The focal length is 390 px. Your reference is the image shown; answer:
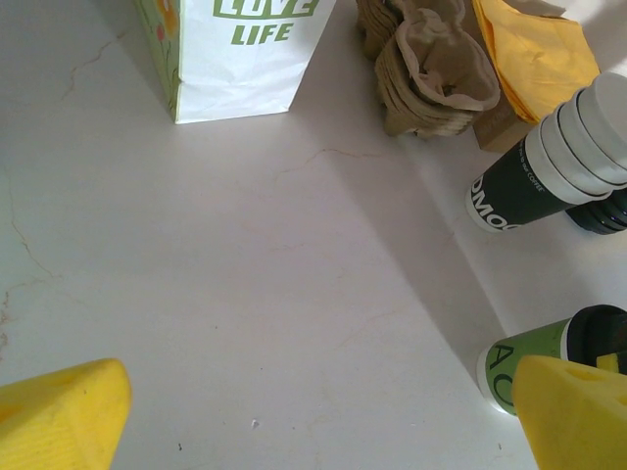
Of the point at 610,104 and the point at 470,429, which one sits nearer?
the point at 610,104

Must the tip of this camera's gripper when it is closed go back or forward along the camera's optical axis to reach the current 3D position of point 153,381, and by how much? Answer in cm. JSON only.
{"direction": "forward", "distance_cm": 16.0}

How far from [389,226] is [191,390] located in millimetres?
222

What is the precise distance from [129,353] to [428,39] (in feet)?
1.26

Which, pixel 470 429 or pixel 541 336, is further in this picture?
pixel 470 429

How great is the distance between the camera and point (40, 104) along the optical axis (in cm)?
29.6

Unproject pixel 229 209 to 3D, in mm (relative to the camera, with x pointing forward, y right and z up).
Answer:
(319, -70, 21)

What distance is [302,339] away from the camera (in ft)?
0.98

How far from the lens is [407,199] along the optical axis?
15.46 inches

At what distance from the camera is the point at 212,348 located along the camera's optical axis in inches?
10.79

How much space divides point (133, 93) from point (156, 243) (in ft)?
0.46

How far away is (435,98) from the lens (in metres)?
0.34

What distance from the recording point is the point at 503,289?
0.39 metres

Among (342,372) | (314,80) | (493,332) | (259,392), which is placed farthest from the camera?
(314,80)

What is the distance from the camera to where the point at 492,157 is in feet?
1.53

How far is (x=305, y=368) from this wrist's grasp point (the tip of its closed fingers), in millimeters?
210

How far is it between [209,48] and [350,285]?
0.21 m

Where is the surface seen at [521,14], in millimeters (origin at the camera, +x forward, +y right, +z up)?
(523, 285, 302)

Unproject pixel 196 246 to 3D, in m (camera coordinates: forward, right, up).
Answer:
(0.298, -0.091, -0.009)

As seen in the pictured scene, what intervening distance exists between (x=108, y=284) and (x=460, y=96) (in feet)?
1.09

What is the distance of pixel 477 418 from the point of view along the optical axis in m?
0.33

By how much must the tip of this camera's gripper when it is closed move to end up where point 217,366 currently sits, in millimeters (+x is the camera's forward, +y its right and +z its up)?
(177, -69, -58)

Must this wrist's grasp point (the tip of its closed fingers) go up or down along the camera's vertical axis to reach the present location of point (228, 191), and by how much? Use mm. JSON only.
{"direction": "up", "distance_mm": 71}

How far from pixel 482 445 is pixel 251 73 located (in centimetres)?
35.8

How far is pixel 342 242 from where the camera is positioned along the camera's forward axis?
0.35 meters

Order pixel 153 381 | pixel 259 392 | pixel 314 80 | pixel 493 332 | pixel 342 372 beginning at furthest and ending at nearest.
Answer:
pixel 314 80
pixel 493 332
pixel 342 372
pixel 259 392
pixel 153 381

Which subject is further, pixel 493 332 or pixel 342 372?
pixel 493 332
